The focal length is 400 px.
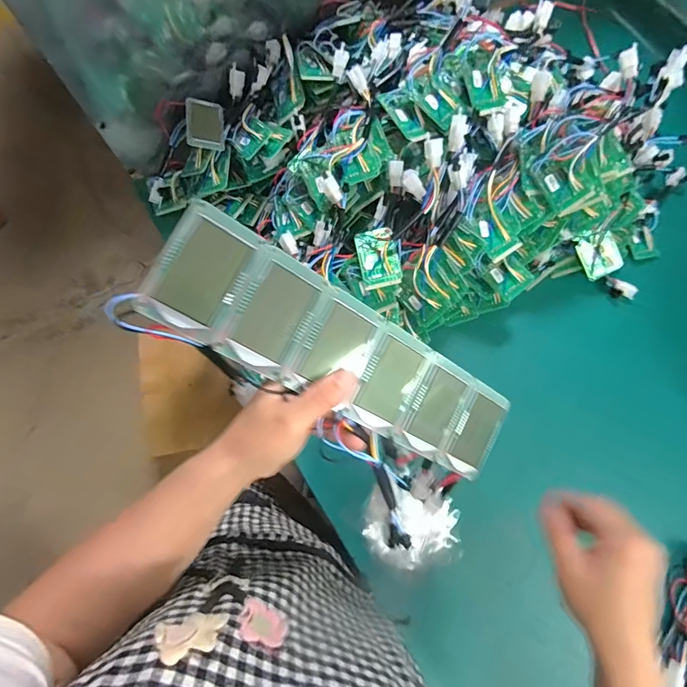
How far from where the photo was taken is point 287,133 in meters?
0.542

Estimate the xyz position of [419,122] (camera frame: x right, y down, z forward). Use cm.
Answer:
(9.7, -28.0, 50.8)

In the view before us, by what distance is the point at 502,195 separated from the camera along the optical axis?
0.522m

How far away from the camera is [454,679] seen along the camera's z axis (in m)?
0.646

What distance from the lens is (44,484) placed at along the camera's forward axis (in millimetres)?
1351

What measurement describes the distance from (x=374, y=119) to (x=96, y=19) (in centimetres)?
55.4

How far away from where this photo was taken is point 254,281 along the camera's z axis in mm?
250

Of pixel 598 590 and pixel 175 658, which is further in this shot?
pixel 598 590

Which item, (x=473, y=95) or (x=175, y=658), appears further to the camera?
(x=473, y=95)

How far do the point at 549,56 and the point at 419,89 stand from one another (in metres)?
0.251

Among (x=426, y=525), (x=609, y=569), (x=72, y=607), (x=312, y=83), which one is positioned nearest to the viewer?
(x=72, y=607)

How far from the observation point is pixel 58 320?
1.475 m

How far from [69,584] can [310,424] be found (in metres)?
0.188

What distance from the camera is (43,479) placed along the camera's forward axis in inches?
53.07

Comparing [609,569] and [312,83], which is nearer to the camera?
[609,569]

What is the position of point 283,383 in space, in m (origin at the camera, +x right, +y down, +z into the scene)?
(-0.040, 0.027, 0.266)

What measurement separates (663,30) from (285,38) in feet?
2.424

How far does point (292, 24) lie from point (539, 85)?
361mm

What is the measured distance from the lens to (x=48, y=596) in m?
0.258

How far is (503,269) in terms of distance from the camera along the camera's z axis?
1.761 feet

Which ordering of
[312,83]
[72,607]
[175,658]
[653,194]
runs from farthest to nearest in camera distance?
1. [653,194]
2. [312,83]
3. [72,607]
4. [175,658]

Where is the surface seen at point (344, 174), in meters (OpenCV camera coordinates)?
(0.001, -0.214, 0.505)

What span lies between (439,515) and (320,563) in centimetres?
16.3
